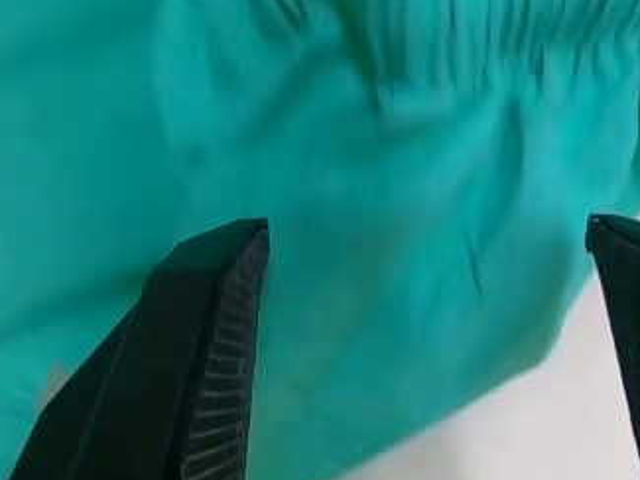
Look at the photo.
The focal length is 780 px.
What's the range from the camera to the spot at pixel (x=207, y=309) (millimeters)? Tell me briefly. The depth of the spot at pixel (x=207, y=309) is 76mm.
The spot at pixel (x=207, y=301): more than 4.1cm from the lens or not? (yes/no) Yes.
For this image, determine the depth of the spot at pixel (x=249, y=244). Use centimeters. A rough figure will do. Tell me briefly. The camera is separated from the spot at pixel (x=249, y=244) by 9cm.
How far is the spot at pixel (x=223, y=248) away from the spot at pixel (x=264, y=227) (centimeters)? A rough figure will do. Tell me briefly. Going straight from the spot at pixel (x=223, y=248) to the spot at pixel (x=264, y=227) covers 1cm.
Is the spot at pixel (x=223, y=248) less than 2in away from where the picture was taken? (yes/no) No.
